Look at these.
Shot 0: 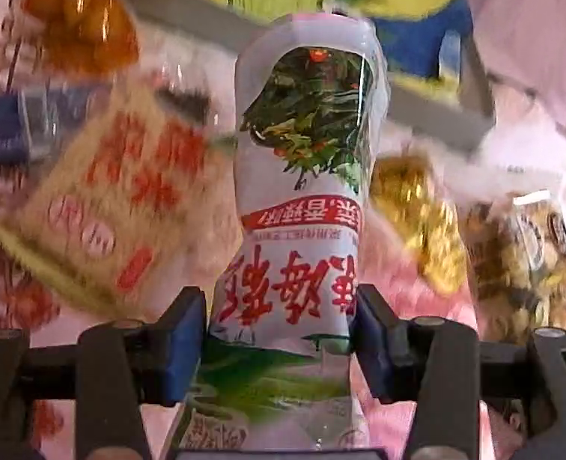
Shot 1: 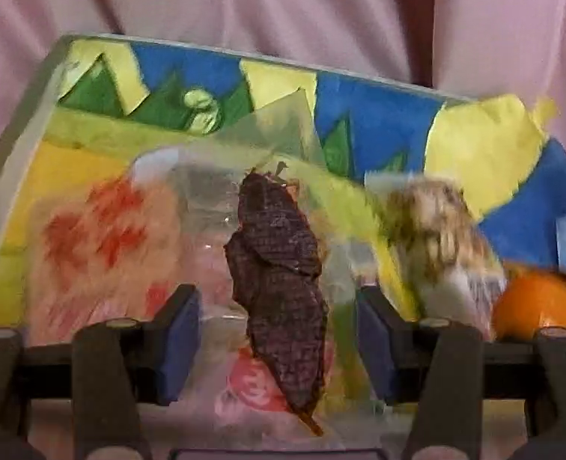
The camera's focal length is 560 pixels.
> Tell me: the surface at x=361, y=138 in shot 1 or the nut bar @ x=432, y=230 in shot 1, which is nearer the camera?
The nut bar @ x=432, y=230 in shot 1.
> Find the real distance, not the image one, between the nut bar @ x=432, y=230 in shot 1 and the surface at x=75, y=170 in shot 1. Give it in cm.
19.9 centimetres.
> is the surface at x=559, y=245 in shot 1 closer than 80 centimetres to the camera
Yes.
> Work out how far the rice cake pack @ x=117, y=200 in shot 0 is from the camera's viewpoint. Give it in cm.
25.0 centimetres.
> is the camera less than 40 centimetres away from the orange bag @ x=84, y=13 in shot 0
Yes.
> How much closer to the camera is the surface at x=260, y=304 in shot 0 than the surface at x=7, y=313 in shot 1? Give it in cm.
9.3 centimetres.
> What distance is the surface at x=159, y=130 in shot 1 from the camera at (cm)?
33.9 centimetres.
